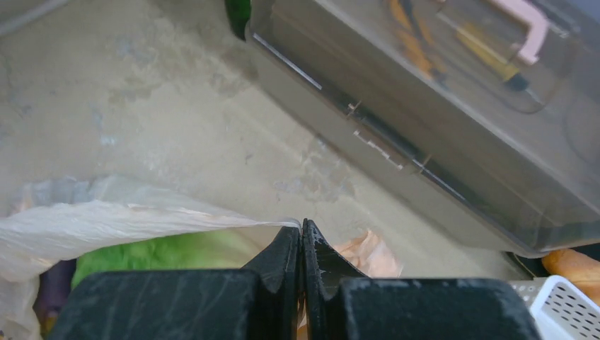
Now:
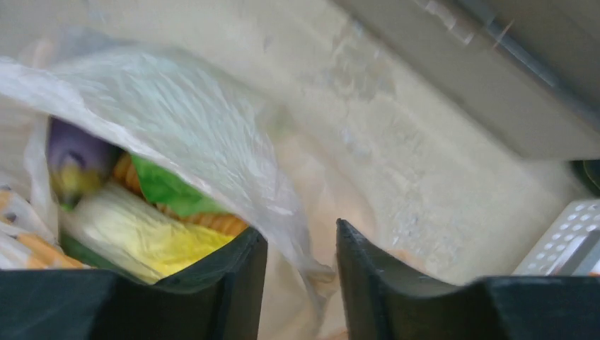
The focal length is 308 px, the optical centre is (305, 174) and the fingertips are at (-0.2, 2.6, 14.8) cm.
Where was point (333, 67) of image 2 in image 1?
[303, 176]
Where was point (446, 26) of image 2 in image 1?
[384, 156]
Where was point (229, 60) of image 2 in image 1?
[216, 172]
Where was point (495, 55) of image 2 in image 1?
[422, 177]
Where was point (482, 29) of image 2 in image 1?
[409, 160]
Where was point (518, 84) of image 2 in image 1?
[443, 197]
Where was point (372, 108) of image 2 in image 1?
[336, 209]
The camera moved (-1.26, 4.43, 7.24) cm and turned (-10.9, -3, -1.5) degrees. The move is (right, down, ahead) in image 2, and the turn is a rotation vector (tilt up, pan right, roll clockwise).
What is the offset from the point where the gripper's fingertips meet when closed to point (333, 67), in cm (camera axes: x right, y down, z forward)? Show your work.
Same point in image 1: (303, 176)
Lens distortion: small
Corrected for the turn = (303, 176) rotated by (10.9, 3, 1.5) degrees = (320, 117)
Shift in y = 117 - 67 = 50 px
Pixels from centre = 117 - 174 = -57 px
Depth = (focal length * move down - pixels from centre * move ahead) / shift = (308 * 4.43 - (-57) * 7.24) / 50 = (1364.44 - (-412.68)) / 50 = 1777.12 / 50 = 35.5 cm
Right of the camera = (x - centre x) * depth / focal length = (333 - 305) * 35.5 / 308 = 3.2 cm
Down from the camera = (y - centre y) * depth / focal length = (67 - 174) * 35.5 / 308 = -12.3 cm
Offset = (right, down, depth) - fingertips = (3.2, -12.3, 35.5) - (-0.2, 2.6, 14.8) = (3.4, -14.9, 20.7) cm
Is that point where the fingertips would close? no
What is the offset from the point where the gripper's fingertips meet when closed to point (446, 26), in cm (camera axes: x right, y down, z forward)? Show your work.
Same point in image 1: (384, 156)
Lens distortion: small
Corrected for the turn = (384, 156) rotated by (10.9, 3, 1.5) degrees = (405, 97)
Shift in y = 97 - 26 = 71 px
Pixels from centre = 97 - 174 = -77 px
Depth = (focal length * move down - pixels from centre * move ahead) / shift = (308 * 4.43 - (-77) * 7.24) / 71 = (1364.44 - (-557.48)) / 71 = 1921.92 / 71 = 27.1 cm
Right of the camera = (x - centre x) * depth / focal length = (446 - 305) * 27.1 / 308 = 12.4 cm
Down from the camera = (y - centre y) * depth / focal length = (26 - 174) * 27.1 / 308 = -13.0 cm
Offset = (right, down, depth) - fingertips = (12.4, -13.0, 27.1) - (-0.2, 2.6, 14.8) = (12.6, -15.6, 12.3) cm
Is that point where the fingertips would close? no
